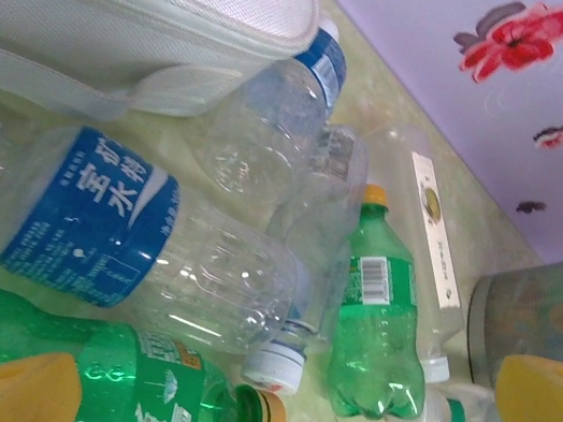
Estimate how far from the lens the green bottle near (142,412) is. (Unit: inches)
5.6 in.
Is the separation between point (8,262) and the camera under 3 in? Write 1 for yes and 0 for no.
0
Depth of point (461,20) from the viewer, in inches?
17.9 in.
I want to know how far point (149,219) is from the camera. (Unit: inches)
6.3 in.
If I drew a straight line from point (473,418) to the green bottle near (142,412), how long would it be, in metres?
0.283 m.
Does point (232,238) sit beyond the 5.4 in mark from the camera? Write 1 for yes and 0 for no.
1
